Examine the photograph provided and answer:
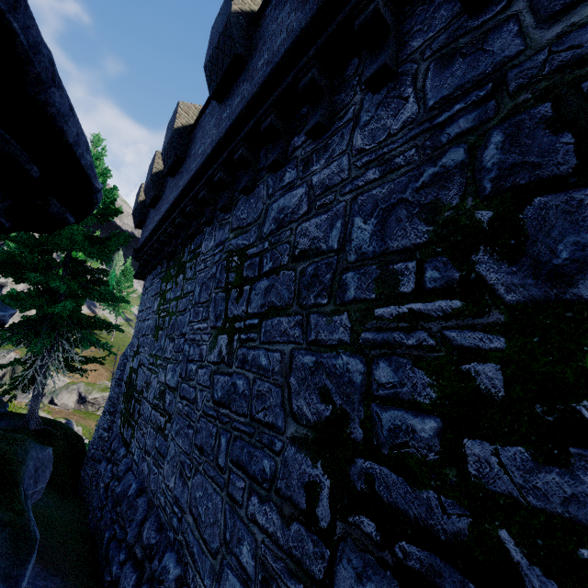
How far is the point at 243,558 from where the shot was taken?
348 centimetres

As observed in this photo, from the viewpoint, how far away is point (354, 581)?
2.30 metres

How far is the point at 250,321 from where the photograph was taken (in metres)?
4.54

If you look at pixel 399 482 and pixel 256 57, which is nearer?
pixel 399 482

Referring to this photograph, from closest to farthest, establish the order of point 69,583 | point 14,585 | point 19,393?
point 14,585 < point 69,583 < point 19,393

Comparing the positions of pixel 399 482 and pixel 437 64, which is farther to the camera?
pixel 437 64

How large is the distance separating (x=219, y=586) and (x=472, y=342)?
174 inches

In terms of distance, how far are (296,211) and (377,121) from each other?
4.80 feet

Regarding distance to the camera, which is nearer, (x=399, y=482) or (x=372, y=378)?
(x=399, y=482)

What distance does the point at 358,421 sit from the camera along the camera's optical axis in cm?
257

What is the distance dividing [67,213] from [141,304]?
26.8ft

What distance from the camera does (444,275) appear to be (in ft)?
7.29

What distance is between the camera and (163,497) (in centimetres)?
600

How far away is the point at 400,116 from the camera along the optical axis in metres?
2.91

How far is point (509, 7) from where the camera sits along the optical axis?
2238 mm

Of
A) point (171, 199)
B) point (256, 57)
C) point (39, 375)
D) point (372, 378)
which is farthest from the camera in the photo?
point (39, 375)

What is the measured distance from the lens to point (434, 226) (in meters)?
2.37

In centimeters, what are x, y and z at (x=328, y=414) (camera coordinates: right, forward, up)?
(34, 287, -118)

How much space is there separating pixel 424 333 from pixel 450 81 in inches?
85.5

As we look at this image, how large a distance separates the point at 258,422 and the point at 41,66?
4.78 meters

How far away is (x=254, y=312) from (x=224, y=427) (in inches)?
71.5

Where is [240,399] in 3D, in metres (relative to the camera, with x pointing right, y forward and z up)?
(-0.79, 4.30, -1.54)

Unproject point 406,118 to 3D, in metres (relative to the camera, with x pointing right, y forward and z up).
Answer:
(1.09, 2.84, 1.70)
